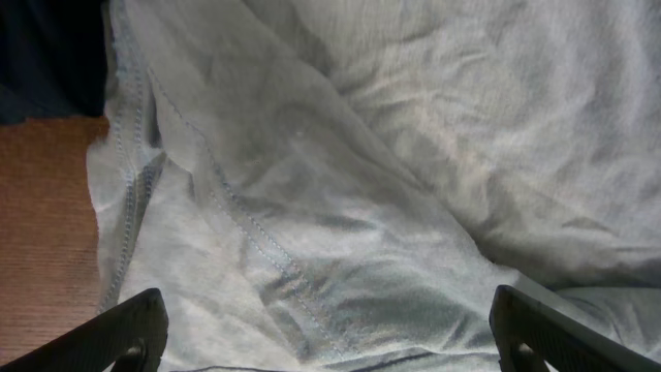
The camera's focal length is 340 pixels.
> The dark garment near <54, 68> stays where it is. Does the cloth near <373, 158> need to be moved left or right to reach it?
left
> Which vertical direction in the image leads the gripper toward the cloth near <373, 158>?
up
> Is a 88 millimetres forward movement of the gripper going to undershoot the dark garment near <54, 68> with the fingertips? Reply YES or NO.
NO.
> To land on the dark garment near <54, 68>, should the cloth near <373, 158> move up or down on screen?
up
> Determine whether a 64 millimetres forward translation of the gripper moves the fingertips beyond the point level with the cloth near <373, 158>. Reply YES or NO.
YES.
